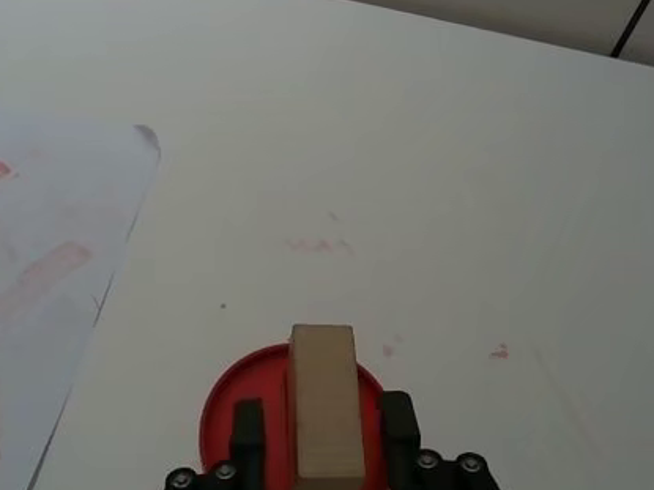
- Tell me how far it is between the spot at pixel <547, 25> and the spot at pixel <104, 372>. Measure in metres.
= 0.299
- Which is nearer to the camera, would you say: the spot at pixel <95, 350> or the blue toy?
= not in view
